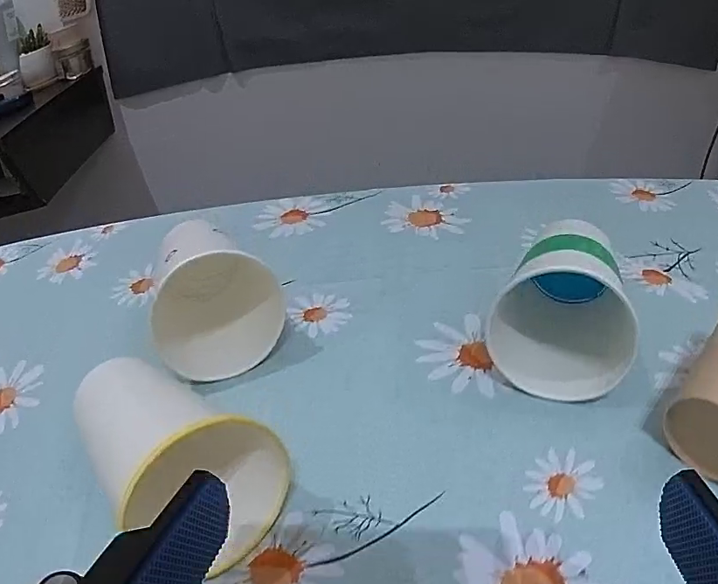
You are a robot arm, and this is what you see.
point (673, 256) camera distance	34.7 centimetres.
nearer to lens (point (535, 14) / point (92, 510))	Point (92, 510).
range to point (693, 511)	8.4 centimetres.
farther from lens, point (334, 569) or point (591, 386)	Point (591, 386).
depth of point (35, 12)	76.7 centimetres.
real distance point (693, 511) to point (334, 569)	15.2 centimetres.
